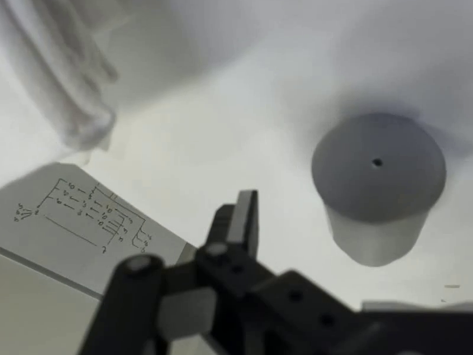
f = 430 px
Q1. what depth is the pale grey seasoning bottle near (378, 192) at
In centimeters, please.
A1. 14.6 cm

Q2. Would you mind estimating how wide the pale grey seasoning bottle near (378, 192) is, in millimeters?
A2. 45 mm

